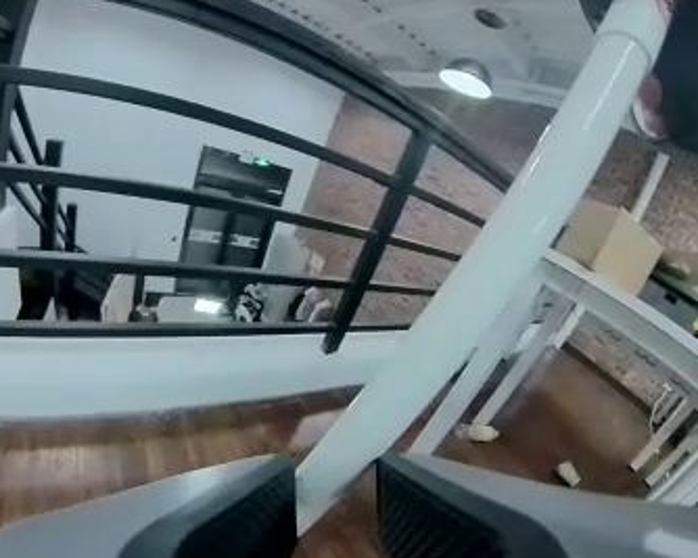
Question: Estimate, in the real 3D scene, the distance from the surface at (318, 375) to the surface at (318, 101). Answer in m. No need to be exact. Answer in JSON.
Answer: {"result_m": 6.30}

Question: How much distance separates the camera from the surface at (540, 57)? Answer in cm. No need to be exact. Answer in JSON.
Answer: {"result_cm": 338}

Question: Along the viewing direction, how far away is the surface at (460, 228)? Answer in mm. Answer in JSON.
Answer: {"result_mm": 4248}

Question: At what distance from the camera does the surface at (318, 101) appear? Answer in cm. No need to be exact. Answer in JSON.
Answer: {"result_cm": 599}

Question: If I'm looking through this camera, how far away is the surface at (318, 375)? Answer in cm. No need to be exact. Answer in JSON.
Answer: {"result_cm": 111}

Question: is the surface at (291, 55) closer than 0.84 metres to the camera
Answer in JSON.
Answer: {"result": true}

